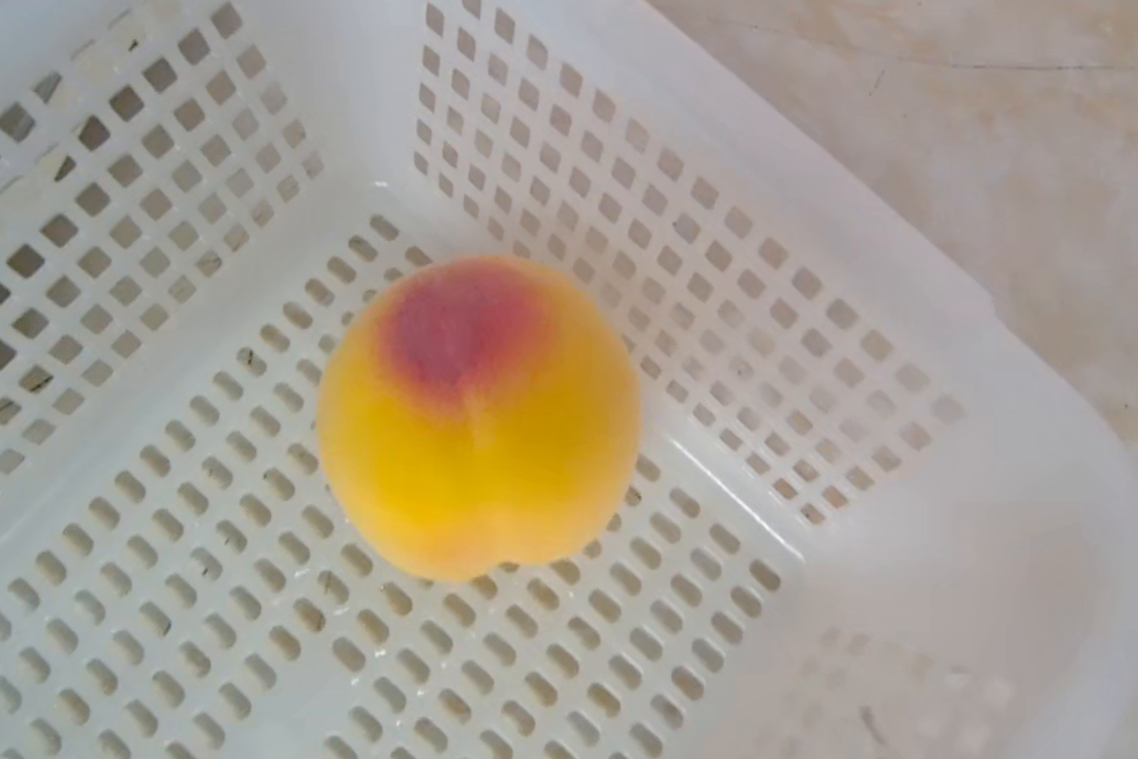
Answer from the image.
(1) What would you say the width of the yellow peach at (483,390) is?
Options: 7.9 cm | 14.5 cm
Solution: 7.9 cm
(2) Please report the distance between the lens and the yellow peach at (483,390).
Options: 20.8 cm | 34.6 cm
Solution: 20.8 cm
